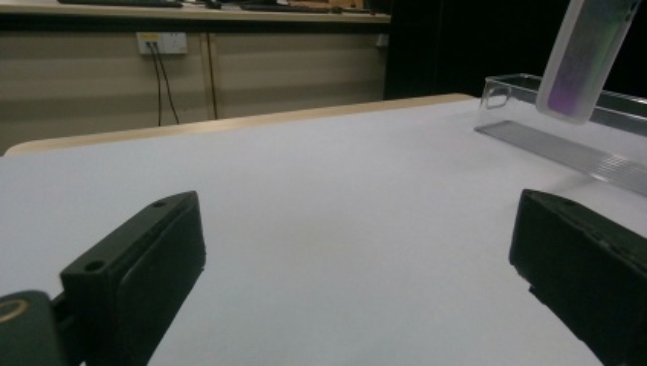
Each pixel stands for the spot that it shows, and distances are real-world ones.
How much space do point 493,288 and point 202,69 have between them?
1454 millimetres

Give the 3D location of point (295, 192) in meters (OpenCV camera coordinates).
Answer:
(-0.026, 0.009, 0.304)

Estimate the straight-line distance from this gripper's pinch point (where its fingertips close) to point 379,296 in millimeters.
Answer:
114

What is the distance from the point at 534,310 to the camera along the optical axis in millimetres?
202

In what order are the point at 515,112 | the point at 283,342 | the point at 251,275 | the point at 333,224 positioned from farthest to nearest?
the point at 515,112 → the point at 333,224 → the point at 251,275 → the point at 283,342

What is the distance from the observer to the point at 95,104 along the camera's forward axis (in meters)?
1.236

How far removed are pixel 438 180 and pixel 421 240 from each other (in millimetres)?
106

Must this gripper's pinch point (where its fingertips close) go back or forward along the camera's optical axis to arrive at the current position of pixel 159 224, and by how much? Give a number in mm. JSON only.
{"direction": "back", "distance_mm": 43}

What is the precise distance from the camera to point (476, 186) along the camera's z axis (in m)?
0.334

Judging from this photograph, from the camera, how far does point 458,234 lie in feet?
0.869

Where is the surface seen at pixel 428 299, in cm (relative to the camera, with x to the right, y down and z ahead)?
(6.5, 7.2, 20.5)

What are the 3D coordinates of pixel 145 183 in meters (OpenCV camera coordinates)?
(-0.163, 0.000, 0.301)

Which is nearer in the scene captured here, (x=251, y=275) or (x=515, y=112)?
(x=251, y=275)

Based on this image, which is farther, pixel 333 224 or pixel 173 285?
pixel 333 224

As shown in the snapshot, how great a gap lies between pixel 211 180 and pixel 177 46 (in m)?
1.215

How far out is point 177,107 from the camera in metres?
1.410

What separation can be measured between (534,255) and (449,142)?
370 mm

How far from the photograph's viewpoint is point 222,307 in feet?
0.630

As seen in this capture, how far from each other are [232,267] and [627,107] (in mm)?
468

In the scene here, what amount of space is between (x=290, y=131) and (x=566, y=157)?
331mm

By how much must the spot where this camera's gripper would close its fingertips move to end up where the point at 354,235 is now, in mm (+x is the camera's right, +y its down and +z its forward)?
(14, 33, 143)

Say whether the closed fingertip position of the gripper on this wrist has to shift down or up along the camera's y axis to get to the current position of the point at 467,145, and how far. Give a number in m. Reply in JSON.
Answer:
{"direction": "up", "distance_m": 0.056}

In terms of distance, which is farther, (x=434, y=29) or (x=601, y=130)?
(x=434, y=29)

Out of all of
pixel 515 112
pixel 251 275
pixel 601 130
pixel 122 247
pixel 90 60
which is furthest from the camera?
pixel 90 60

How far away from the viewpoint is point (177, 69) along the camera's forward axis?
53.04 inches

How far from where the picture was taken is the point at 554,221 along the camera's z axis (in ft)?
0.263

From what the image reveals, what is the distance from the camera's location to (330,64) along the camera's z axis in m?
1.739
